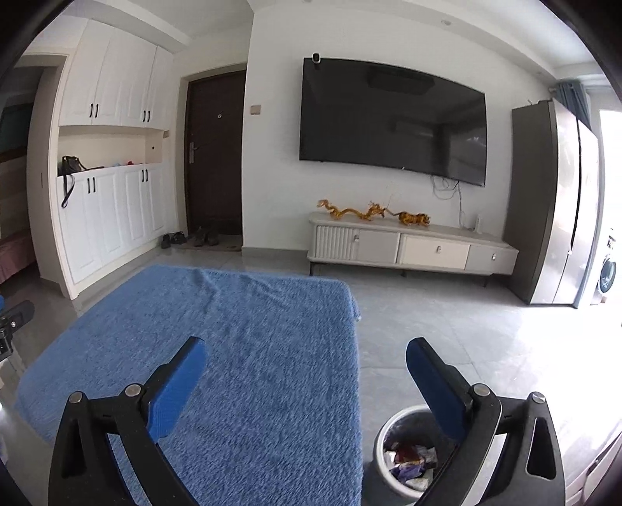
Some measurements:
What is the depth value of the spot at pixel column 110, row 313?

393 millimetres from the camera.

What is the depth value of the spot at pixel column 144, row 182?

1875 millimetres from the camera.

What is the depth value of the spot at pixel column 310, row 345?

380 millimetres from the camera.

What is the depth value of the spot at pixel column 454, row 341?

1055 millimetres from the camera.

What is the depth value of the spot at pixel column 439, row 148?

1478 millimetres from the camera.

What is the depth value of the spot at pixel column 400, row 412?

448 millimetres from the camera.

